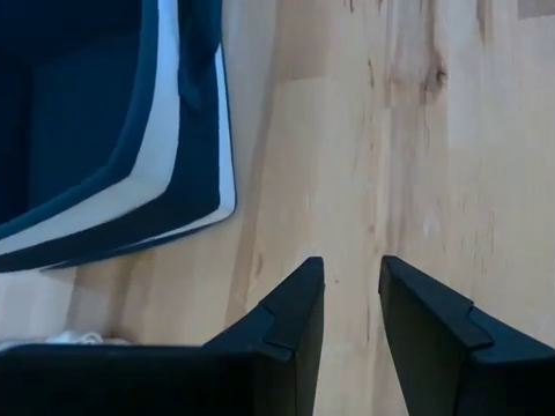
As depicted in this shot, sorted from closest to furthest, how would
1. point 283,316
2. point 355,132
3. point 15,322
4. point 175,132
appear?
point 283,316 < point 175,132 < point 355,132 < point 15,322

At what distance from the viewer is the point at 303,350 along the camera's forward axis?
0.066 metres

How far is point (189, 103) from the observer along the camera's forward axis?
214 millimetres

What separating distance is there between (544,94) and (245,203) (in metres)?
0.211

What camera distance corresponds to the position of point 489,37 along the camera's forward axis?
240 mm

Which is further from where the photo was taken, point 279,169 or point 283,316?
point 279,169

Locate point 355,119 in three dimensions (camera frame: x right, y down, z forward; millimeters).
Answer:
(56, -63, 265)

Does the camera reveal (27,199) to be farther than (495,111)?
Yes

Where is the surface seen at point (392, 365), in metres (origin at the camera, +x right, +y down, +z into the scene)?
(0.069, 0.094, 0.217)

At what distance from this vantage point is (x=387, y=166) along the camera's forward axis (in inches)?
9.74

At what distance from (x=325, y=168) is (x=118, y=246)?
154 millimetres

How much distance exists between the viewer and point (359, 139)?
0.855ft

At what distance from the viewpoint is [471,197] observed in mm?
221

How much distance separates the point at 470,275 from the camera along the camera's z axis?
21.1 cm

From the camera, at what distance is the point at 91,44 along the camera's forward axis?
40.3cm

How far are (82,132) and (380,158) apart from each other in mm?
292

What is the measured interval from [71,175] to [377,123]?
291 millimetres

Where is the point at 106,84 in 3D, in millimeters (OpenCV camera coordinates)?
(-167, -121, 382)

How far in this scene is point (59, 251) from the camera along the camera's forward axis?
0.241m

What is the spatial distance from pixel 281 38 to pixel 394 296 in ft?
0.912

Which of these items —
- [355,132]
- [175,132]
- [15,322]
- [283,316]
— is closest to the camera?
[283,316]

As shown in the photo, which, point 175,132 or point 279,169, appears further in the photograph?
point 279,169

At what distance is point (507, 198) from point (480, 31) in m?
0.118
